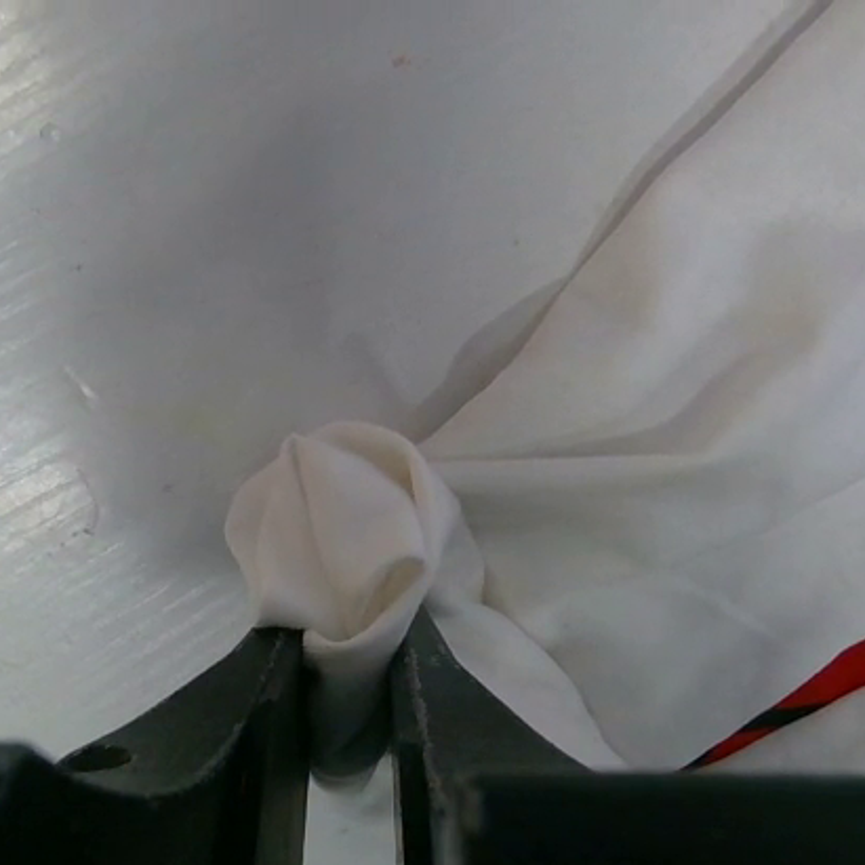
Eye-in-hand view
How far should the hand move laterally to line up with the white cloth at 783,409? 0.082 m to the right
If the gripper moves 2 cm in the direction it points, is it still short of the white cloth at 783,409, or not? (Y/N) Y
